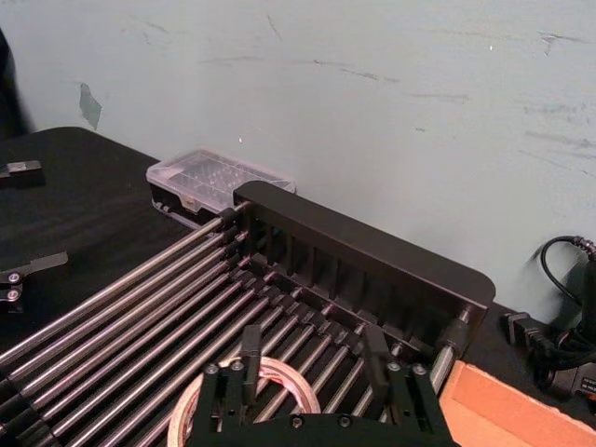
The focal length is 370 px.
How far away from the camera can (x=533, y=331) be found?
0.28 meters

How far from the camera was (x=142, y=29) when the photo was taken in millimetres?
454

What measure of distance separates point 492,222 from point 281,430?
0.26 meters

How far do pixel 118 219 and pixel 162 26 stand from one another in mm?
234

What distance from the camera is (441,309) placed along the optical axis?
0.784 feet

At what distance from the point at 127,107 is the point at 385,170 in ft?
1.39

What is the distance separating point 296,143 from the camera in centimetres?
39.0

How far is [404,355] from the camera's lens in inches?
10.93

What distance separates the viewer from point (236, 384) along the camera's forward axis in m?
0.15

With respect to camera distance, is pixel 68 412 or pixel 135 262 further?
pixel 135 262

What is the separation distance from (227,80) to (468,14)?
0.835ft

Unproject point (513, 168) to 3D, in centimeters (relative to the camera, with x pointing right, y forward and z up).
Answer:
(16.0, 27.3, 4.6)

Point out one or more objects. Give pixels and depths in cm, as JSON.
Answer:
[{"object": "roll", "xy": [279, 374], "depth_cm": 25.1}]

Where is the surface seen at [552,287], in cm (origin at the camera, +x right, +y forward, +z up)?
(20.7, 29.8, -4.8)

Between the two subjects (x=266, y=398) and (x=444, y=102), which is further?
(x=444, y=102)

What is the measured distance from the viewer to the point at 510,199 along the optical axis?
0.935ft

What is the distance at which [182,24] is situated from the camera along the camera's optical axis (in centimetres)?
40.9

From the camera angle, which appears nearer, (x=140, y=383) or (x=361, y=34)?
(x=140, y=383)
